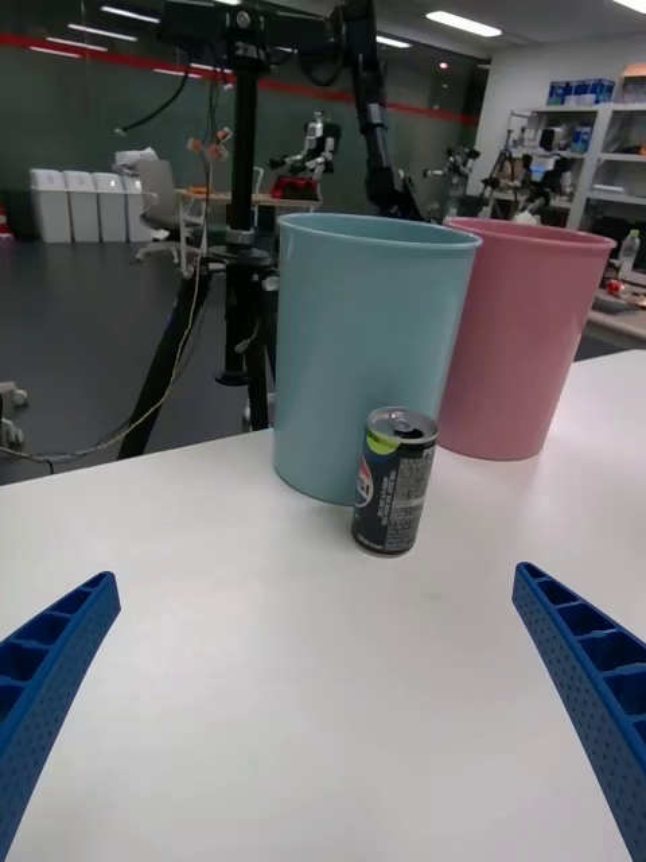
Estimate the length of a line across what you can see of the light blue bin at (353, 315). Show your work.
Real size ≈ 14.0 cm
Opposite edges: (278, 354), (447, 367)
Apparent size = √((447 - 278)² + (367 - 354)²) = 169 px
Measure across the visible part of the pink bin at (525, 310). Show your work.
Real size ≈ 26.0 cm
Opposite edges: (502, 459), (532, 227)
Apparent size = √((532 - 502)² + (459 - 227)²) = 234 px
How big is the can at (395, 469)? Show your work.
Real size ≈ 11.3 cm
Opposite edges: (381, 555), (405, 409)
Apparent size = √((405 - 381)² + (555 - 409)²) = 148 px
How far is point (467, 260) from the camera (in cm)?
38.9
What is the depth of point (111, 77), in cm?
574.1
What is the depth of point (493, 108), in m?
7.284
